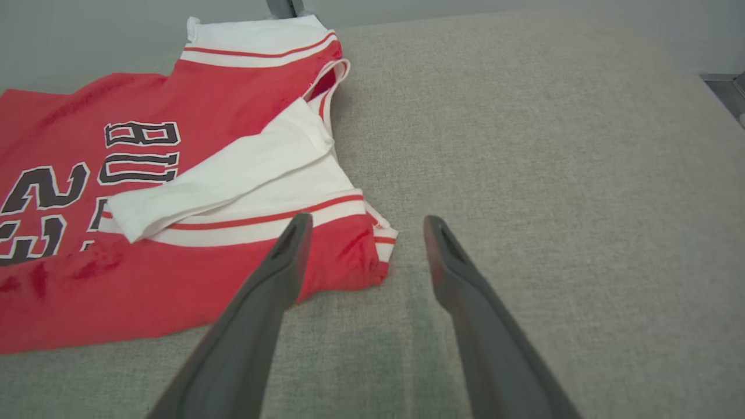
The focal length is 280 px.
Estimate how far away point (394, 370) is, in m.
0.14
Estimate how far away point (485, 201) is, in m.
0.17
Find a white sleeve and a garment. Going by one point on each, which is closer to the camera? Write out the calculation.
White sleeve: at (293, 141), depth ~ 17.3 cm
Garment: at (190, 152), depth ~ 20.3 cm
Compare the depths: 17.3 < 20.3
Closer to the camera: white sleeve
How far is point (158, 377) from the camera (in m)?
0.14
